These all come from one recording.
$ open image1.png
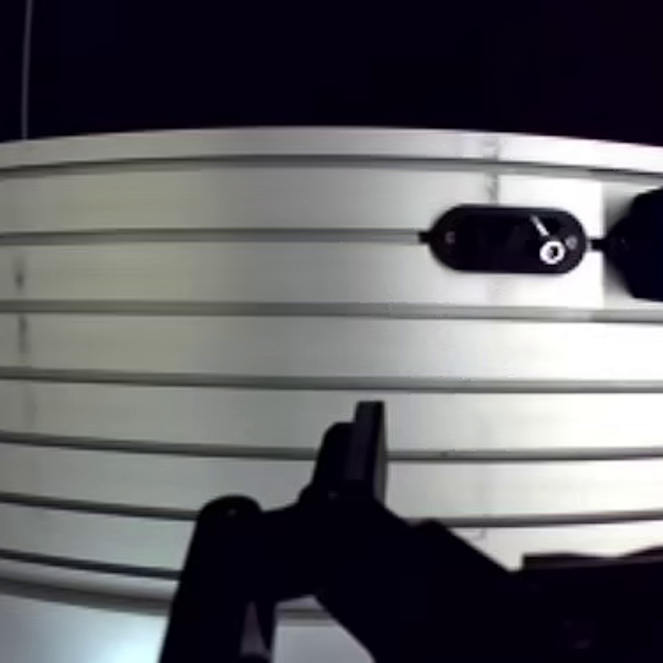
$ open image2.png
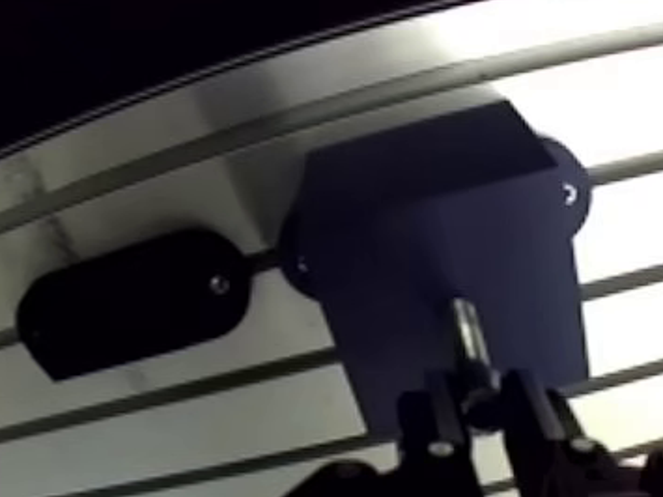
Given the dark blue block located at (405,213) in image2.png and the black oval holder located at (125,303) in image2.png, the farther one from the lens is the black oval holder.
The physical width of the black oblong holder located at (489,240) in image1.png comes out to 0.044 m.
